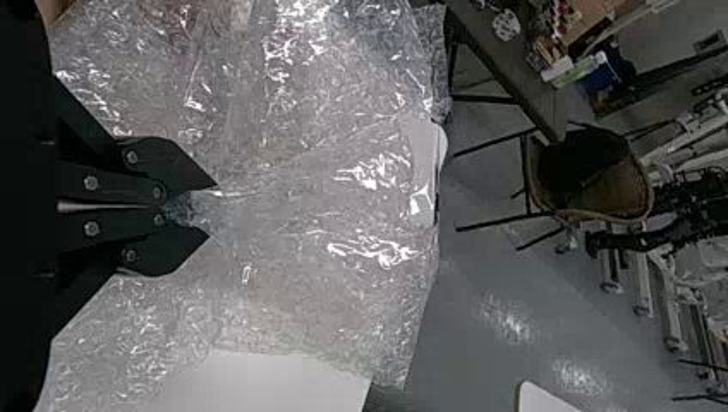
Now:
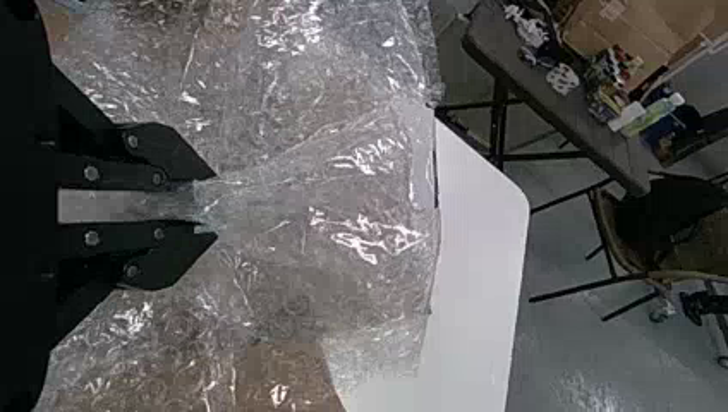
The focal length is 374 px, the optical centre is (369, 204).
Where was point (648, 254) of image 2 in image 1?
[559, 195]
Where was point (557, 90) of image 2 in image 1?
[499, 36]
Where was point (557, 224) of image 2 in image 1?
[491, 163]
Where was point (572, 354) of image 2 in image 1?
[486, 276]
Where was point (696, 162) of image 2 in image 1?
[622, 116]
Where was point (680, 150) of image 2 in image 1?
[612, 104]
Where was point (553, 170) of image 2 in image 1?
[496, 113]
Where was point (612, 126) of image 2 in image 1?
[544, 76]
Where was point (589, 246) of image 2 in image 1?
[517, 184]
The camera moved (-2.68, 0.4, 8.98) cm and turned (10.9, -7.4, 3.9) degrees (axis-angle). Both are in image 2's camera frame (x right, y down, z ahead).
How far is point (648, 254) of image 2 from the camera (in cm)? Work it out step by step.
Match in image 1: (559, 195)
Lens distortion: small
Corrected for the turn = (559, 195) rotated by (-10.9, 7.4, -3.9) degrees = (628, 253)
Parallax in x = 628 − 648 = -20 px
Pixels from centre = 628 − 369 = 259 px
Depth = (focal length × move right − pixels from centre × move ahead) ÷ parallax = (374 × (-2.68) − 259 × 8.98) ÷ (-20) = (-1002.32 − 2325.82) ÷ (-20) = -3328.14 ÷ (-20) = 166.4 cm
